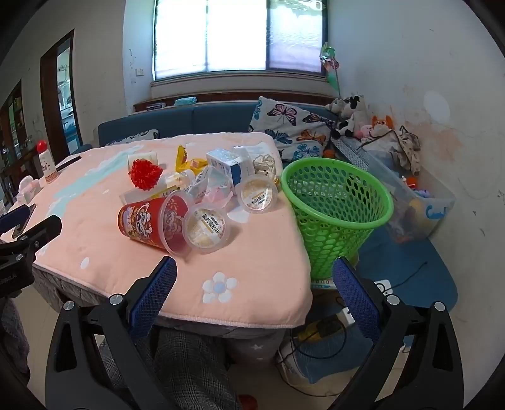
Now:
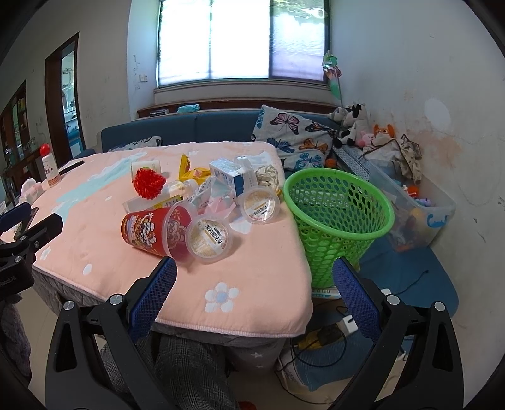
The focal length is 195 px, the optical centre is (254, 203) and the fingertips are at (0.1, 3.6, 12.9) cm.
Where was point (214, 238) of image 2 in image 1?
[211, 227]
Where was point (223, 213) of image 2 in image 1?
[221, 203]
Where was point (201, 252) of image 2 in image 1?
[198, 242]
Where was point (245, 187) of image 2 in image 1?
[242, 176]
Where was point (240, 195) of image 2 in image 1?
[237, 185]
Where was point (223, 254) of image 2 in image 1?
[220, 244]
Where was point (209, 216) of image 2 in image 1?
[206, 205]
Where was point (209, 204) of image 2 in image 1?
[206, 194]
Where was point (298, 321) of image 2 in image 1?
[298, 311]
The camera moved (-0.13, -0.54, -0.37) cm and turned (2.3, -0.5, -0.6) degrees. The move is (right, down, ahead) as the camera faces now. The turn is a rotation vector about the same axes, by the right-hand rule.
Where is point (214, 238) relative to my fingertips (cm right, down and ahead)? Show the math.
Match in image 1: (211, 227)
Lens distortion: small
With the camera's turn undone = (211, 227) rotated by (-2.3, 0.5, 0.6) degrees = (212, 234)
Shift in y = 234 - 238 = -4 px, too small to triangulate
Estimated depth ~ 27.1 cm
Right of the camera ~ -5.7 cm
Down from the camera ~ 5.0 cm
From the fingertips = (right, down, depth) - fingertips = (-5.7, 5.0, 27.1) - (0.1, 3.6, 12.9) = (-5.8, 1.4, 14.2) cm
Between the fingers? no
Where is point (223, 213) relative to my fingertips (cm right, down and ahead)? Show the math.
Match in image 1: (221, 203)
Lens distortion: small
With the camera's turn undone = (221, 203) rotated by (-2.3, 0.5, 0.6) degrees = (223, 210)
Shift in y = 210 - 213 = -3 px, too small to triangulate
Estimated depth ~ 34.8 cm
Right of the camera = (x - centre x) * depth / focal length = (223 - 254) * 34.8 / 195 = -5.5 cm
Down from the camera = (y - centre y) * depth / focal length = (213 - 203) * 34.8 / 195 = 1.8 cm
From the fingertips = (right, down, depth) - fingertips = (-5.5, 1.8, 34.8) - (0.1, 3.6, 12.9) = (-5.6, -1.8, 21.9) cm
Between the fingers? no
